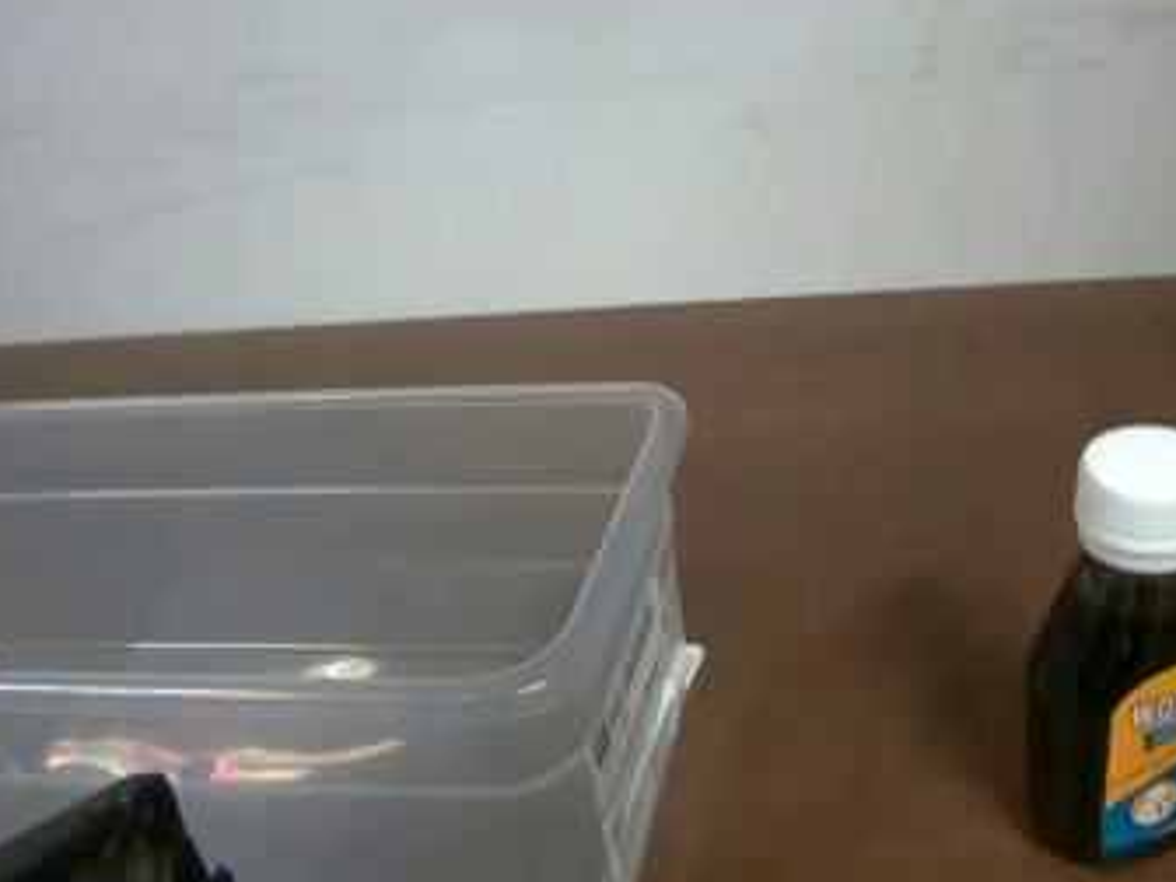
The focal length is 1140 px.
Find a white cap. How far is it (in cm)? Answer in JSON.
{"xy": [1149, 474], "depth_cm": 24.3}
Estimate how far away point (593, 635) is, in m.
0.249
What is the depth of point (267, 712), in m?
0.243
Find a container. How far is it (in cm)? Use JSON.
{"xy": [309, 600], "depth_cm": 39.0}
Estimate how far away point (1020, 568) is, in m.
0.401
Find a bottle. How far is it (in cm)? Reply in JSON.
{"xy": [1135, 656], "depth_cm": 25.3}
